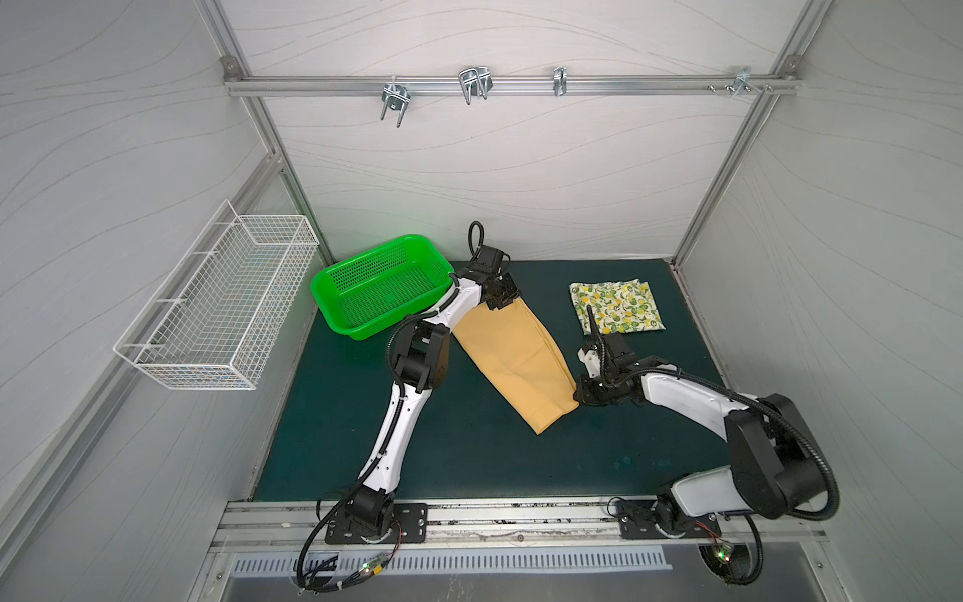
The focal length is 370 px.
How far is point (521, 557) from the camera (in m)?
0.717
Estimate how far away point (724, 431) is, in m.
0.501
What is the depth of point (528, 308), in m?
1.107
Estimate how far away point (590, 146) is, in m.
0.962
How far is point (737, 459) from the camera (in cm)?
47.2
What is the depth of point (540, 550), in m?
0.726
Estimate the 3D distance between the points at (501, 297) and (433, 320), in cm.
32.2
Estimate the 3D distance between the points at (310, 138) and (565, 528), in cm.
108.7
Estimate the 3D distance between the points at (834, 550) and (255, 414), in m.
1.271
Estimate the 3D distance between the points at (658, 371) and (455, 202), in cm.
74.2
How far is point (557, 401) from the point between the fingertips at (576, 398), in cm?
4.9
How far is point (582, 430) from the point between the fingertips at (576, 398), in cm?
7.5
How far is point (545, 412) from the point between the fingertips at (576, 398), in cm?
8.8
